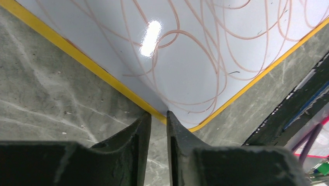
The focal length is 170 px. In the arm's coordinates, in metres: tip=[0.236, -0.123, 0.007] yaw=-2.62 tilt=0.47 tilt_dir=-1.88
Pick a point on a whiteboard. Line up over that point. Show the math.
Whiteboard: pixel (186, 58)
Where the gripper would land: (157, 113)
Error right in the image ≈ 0.025 m
Error up in the image ≈ 0.048 m
Image right, in the arm's axes = (cos(yaw), sin(yaw)) = (cos(-2.62), sin(-2.62)) = (-0.867, -0.498)
Image up, in the arm's axes = (-sin(yaw), cos(yaw)) = (0.498, -0.867)
Move = error right · image right + error up · image up = 0.025 · (-0.867, -0.498) + 0.048 · (0.498, -0.867) = (0.002, -0.054) m
New position = tip + move = (0.236, -0.123) + (0.002, -0.054) = (0.238, -0.177) m
Distance to move = √(0.002² + (-0.054)²) = 0.054 m
Already lined up (within 0.02 m)? 0.054 ≥ 0.02, so no
